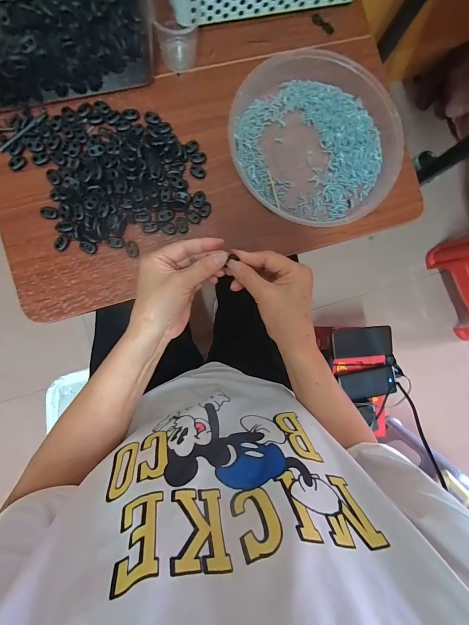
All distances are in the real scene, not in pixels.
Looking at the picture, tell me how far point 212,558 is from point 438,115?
1.41 meters

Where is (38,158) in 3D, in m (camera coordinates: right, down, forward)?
(-0.253, -0.198, 0.378)

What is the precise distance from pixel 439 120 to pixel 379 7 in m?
0.49

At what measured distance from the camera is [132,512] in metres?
0.21

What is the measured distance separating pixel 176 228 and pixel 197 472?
11.51 inches

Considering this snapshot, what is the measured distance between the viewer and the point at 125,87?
1.304ft

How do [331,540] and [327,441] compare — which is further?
[327,441]

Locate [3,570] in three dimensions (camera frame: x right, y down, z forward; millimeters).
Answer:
(-142, 158, 180)

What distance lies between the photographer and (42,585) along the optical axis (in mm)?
171

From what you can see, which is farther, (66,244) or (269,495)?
(66,244)

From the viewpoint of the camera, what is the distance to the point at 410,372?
1.25m

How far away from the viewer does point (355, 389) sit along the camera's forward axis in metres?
0.72

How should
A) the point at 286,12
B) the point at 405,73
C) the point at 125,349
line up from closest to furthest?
the point at 125,349, the point at 286,12, the point at 405,73

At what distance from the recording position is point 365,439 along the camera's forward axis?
0.35 m

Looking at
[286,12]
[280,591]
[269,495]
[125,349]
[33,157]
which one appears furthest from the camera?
[286,12]

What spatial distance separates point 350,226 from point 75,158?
39.1 cm

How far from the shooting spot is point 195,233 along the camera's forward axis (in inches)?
16.02

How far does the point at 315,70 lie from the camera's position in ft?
1.37

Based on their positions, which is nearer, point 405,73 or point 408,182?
point 408,182

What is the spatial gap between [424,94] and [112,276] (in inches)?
50.13

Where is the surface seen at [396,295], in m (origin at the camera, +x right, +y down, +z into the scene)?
(0.642, -0.067, 1.162)

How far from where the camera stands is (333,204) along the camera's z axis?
41.8cm

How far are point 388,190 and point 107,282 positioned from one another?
0.39 m
